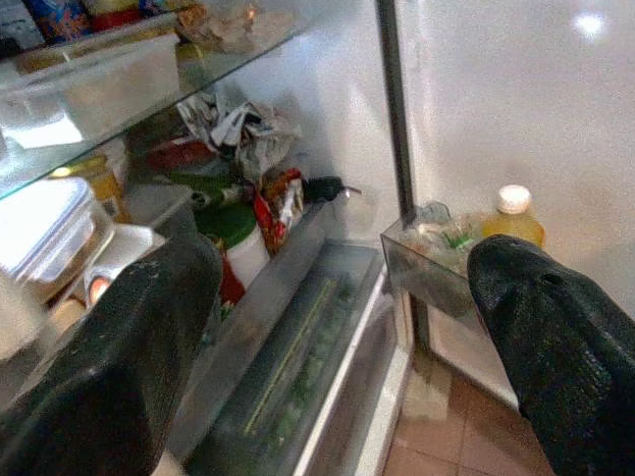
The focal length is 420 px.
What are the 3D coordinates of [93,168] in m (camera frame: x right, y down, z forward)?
(-0.238, -0.073, 0.444)

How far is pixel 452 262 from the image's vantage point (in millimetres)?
533

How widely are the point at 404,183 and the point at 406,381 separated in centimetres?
44.2

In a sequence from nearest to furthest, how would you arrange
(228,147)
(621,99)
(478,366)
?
(621,99), (228,147), (478,366)

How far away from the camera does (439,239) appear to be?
57.1 centimetres

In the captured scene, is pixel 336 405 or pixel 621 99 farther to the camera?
pixel 336 405

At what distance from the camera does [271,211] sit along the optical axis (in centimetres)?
63.5

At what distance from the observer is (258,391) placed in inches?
22.72

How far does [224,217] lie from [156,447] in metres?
0.515

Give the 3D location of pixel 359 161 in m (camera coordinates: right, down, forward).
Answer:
(0.066, -0.121, 0.664)

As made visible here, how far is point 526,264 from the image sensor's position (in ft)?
0.273

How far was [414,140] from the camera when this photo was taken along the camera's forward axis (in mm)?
585

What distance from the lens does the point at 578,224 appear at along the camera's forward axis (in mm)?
498

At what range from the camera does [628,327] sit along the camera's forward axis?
64 mm

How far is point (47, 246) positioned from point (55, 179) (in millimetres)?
70

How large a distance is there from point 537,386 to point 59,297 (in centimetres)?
41.4

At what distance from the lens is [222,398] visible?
56.2 centimetres

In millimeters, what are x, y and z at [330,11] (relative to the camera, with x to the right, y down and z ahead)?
(17, -294, 541)

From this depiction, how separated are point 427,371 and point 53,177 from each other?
0.808 m

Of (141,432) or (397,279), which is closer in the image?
(141,432)

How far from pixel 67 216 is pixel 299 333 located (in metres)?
0.372

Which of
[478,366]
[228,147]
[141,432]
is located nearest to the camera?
[141,432]
